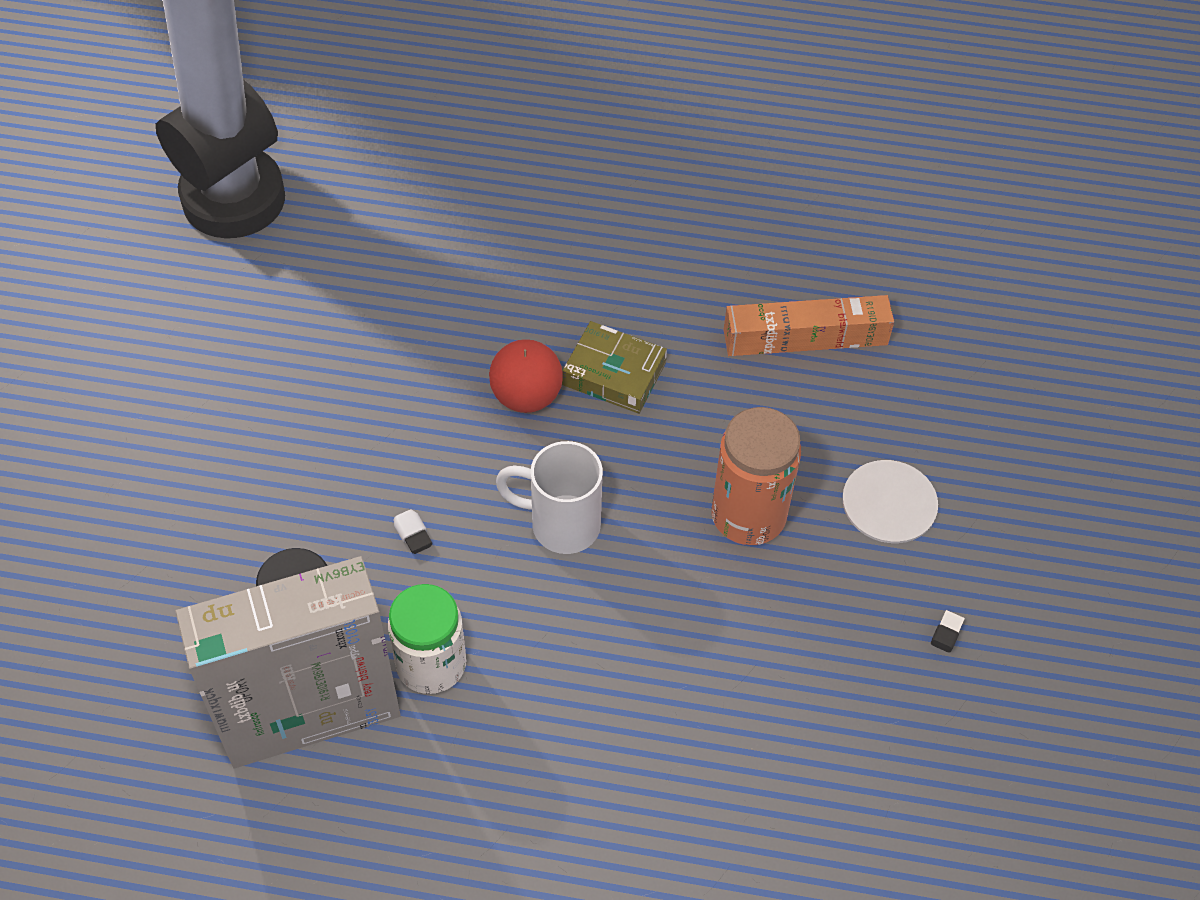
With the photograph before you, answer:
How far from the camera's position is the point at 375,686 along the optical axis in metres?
1.48

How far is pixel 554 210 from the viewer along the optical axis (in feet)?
6.19

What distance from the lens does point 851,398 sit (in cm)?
175.1

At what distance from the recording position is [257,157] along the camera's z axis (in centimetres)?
187.5

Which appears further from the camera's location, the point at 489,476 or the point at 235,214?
the point at 235,214

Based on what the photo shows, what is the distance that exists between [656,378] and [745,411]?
207 mm

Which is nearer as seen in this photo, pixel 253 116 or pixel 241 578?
pixel 241 578

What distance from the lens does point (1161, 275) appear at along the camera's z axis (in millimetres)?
1850

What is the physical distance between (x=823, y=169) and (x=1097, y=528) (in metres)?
0.54

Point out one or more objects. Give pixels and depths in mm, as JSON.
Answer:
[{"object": "box", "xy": [614, 367], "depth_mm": 1733}, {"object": "jar", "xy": [756, 475], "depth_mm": 1544}]

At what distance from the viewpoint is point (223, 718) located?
4.677 ft

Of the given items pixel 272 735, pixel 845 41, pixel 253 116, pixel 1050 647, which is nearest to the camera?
pixel 272 735

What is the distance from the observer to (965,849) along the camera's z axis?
148.5 centimetres

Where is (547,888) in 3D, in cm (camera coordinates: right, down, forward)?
(-4.6, 38.8, 145.9)

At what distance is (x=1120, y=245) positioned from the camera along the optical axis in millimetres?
1872

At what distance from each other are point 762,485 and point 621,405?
241 millimetres

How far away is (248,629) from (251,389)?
0.45 m

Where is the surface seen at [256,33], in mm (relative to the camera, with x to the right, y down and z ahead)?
(-423, -513, 2032)
